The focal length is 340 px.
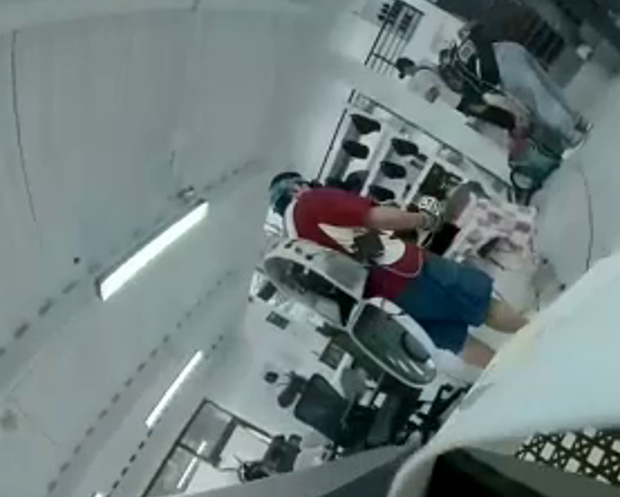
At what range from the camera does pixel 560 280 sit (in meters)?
1.50

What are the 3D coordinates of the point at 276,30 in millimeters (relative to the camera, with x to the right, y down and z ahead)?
(-432, -2062, 3137)

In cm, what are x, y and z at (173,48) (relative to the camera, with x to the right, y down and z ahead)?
(-101.2, -135.8, 230.7)

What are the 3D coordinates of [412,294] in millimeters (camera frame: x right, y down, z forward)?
(423, 192, 1374)

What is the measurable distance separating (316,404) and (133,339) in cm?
234.0

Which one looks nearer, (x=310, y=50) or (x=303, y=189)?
(x=303, y=189)

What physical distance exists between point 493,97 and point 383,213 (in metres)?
1.93

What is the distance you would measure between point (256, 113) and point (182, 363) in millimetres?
3468

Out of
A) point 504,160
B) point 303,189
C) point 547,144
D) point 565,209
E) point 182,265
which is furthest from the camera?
point 182,265

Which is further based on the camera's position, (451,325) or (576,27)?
(576,27)

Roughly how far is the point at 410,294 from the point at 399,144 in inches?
75.73

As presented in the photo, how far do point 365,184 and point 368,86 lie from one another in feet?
3.45

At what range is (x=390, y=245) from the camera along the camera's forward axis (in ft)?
4.56

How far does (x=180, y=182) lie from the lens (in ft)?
10.85

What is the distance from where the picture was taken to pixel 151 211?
3131 millimetres

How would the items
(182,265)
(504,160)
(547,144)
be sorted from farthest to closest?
(182,265), (504,160), (547,144)

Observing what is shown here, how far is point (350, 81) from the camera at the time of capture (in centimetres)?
338.8

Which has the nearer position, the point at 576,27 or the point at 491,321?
the point at 491,321

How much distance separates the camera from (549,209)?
2129mm

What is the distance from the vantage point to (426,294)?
4.452 ft

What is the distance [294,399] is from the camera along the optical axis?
112.34 inches

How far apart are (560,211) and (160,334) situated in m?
4.57

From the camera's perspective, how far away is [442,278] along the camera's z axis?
1333mm
